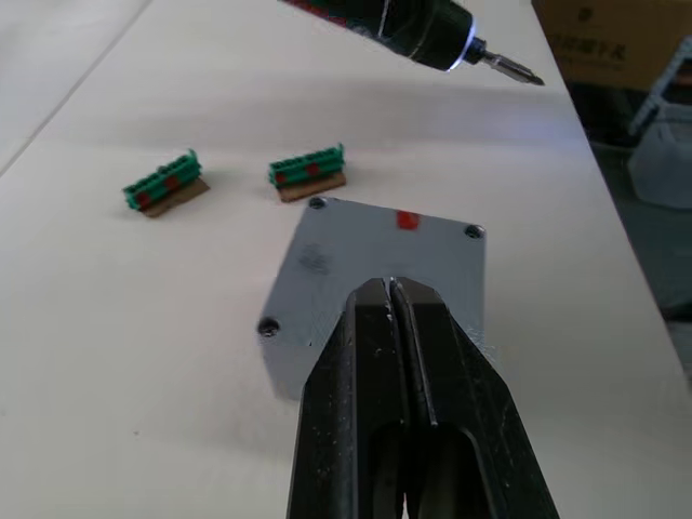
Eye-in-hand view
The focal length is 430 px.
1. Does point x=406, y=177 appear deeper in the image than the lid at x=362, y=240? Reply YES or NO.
YES
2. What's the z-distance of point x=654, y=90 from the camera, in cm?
117.5 cm
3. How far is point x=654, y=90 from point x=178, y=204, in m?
1.403 m
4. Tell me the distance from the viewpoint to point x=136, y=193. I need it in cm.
23.8 cm
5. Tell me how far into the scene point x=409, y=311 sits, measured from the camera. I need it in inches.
2.9 in
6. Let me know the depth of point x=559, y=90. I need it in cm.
34.2 cm
